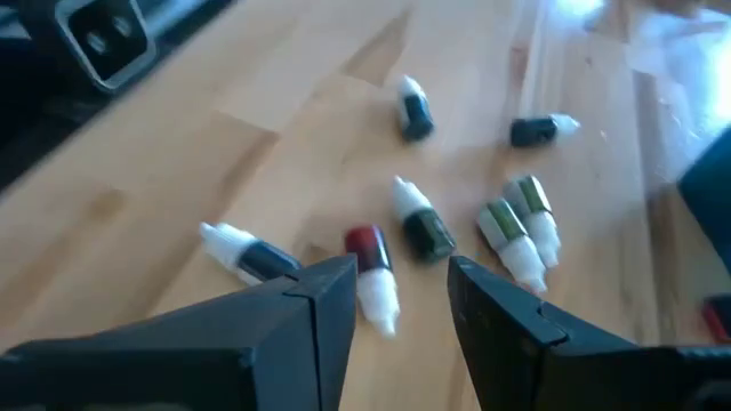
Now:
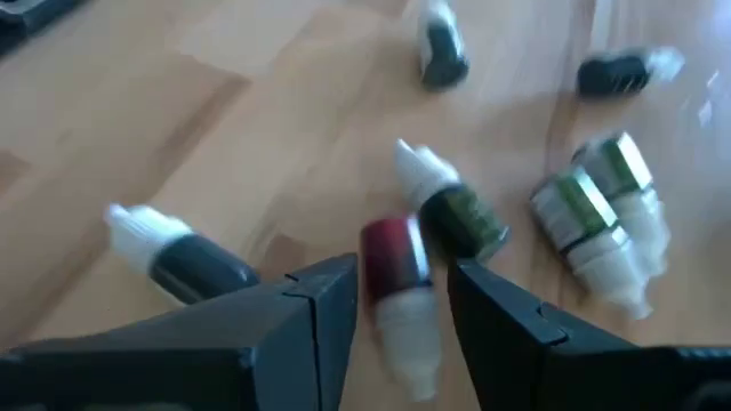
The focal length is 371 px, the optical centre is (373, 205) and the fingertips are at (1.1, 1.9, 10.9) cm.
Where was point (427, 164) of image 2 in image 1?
[411, 194]
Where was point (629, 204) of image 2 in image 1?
[535, 221]
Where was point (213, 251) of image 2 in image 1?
[276, 252]
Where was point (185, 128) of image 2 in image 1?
[236, 169]
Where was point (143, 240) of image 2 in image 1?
[228, 246]
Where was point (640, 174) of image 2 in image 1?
[543, 200]
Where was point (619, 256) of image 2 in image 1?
[527, 253]
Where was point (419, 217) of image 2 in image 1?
[402, 230]
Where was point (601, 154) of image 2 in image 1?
[519, 187]
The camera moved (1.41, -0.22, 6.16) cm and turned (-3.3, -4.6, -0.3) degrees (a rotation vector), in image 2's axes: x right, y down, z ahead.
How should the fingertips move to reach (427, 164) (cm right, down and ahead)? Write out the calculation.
Same point in image 1: (411, 194)
Lens distortion: small, but the point shifts too little to triangulate reliably
Estimated depth ≈ 12.2 cm
Right of the camera = (x − centre x) × depth / focal length = (427 − 373) × 12.2 / 371 = 1.8 cm
Down from the camera = (y − centre y) × depth / focal length = (164 − 205) × 12.2 / 371 = -1.3 cm
Offset = (right, down, depth) − fingertips = (1.8, -1.3, 12.2) − (1.1, 1.9, 10.9) = (0.7, -3.2, 1.3) cm
Between the fingers? no
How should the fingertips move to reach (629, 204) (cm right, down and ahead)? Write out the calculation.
Same point in image 1: (535, 221)
Lens distortion: small
With the camera's turn undone = (535, 221) rotated by (3.3, 4.6, 0.3) degrees = (572, 201)
Disparity in x = 572 − 629 = -57 px
Pixels from centre = 572 − 373 = 199 px
Depth = (focal length × move right − pixels from centre × move ahead) / disparity = (371 × 1.41 − 199 × 6.16) / (-57) = (523.11 − 1225.84) / (-57) = -702.73 / (-57) = 12.3 cm
Right of the camera = (x − centre x) × depth / focal length = (629 − 373) × 12.3 / 371 = 8.5 cm
Down from the camera = (y − centre y) × depth / focal length = (204 − 205) × 12.3 / 371 = 0.0 cm
Offset = (right, down, depth) − fingertips = (8.5, 0.0, 12.3) − (1.1, 1.9, 10.9) = (7.4, -1.9, 1.4) cm
Between the fingers? no
